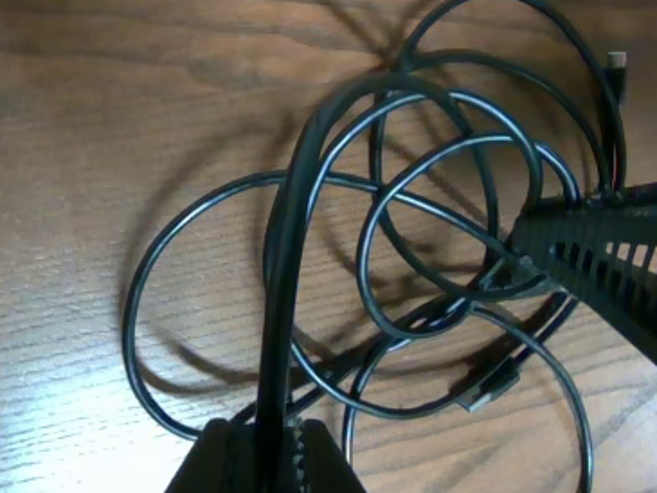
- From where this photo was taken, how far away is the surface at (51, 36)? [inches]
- It's 7.6 in away.
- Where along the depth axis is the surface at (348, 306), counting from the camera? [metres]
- Depth: 0.253 m.
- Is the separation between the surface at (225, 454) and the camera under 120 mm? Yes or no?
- yes
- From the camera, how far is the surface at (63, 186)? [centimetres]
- Approximately 19.9 cm.
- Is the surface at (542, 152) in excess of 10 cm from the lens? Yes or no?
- yes
